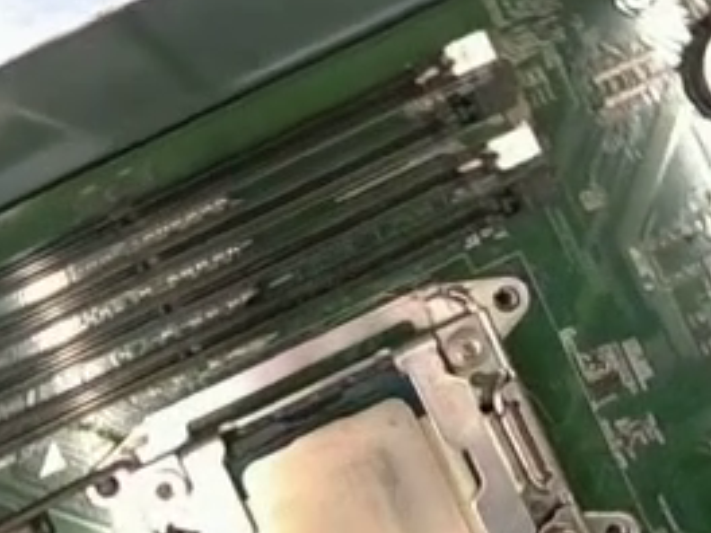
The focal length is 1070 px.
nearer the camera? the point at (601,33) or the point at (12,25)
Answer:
I'd say the point at (12,25).
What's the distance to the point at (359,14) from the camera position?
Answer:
Roughly 20.6 cm.
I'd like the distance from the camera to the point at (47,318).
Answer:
22.5 cm.
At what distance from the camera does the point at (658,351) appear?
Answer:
I'd estimate 23.2 cm.
